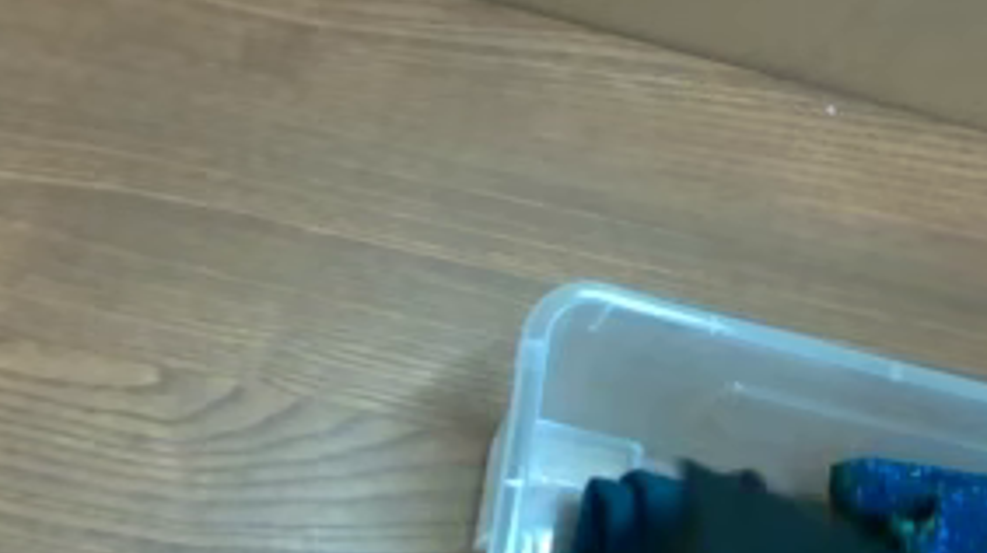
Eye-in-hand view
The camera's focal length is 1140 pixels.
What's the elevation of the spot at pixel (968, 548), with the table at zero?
0.105m
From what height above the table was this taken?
0.535m
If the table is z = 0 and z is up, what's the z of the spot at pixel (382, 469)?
0.000m
